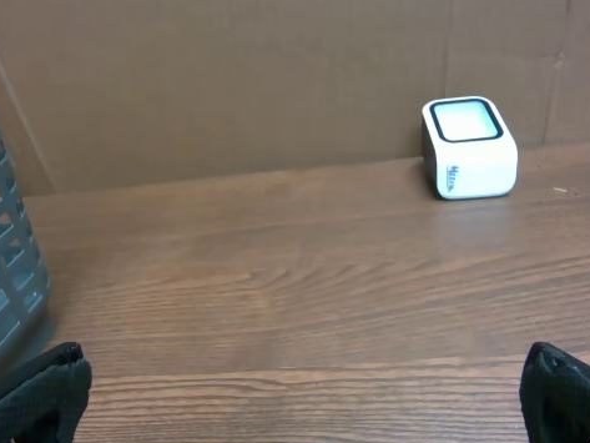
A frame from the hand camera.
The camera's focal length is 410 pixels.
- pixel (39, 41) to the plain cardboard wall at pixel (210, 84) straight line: 26 cm.
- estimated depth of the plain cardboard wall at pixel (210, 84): 59 cm.
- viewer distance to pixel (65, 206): 61 cm.
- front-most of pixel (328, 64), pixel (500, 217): Pixel (500, 217).
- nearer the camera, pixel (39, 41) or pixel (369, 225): Pixel (369, 225).
